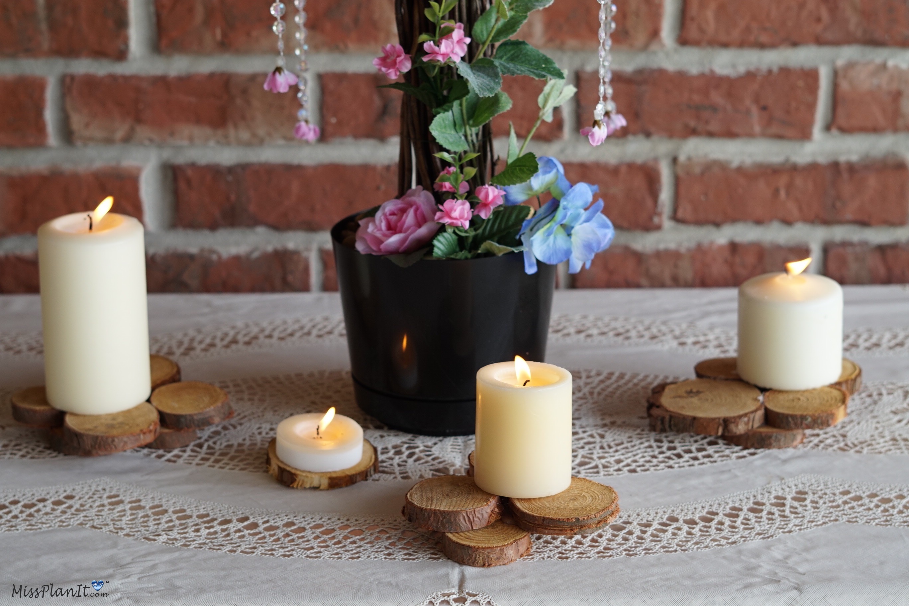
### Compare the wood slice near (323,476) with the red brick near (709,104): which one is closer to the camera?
The wood slice is closest.

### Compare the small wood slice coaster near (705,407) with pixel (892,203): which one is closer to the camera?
The small wood slice coaster near (705,407) is closest.

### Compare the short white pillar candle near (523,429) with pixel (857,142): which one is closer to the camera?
The short white pillar candle near (523,429) is closest.

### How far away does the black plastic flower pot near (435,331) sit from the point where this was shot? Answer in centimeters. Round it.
100 cm from the camera.

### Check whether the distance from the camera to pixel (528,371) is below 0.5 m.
no

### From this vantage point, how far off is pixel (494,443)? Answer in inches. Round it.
About 35 in.

